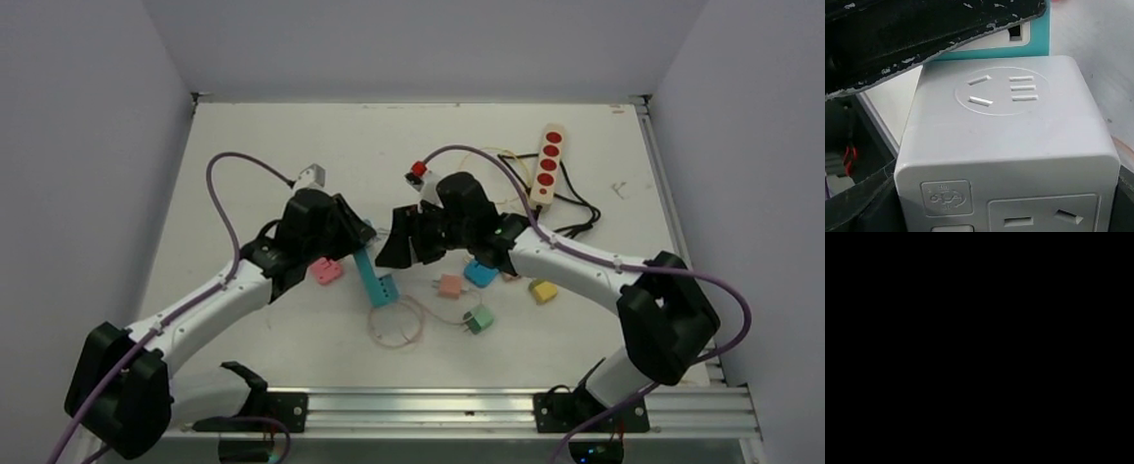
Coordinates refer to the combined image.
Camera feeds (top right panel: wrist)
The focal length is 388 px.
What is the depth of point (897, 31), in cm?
12.4
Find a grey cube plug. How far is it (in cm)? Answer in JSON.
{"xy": [1010, 165], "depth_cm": 9.8}
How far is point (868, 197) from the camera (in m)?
0.094
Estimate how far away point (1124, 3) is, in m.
0.252
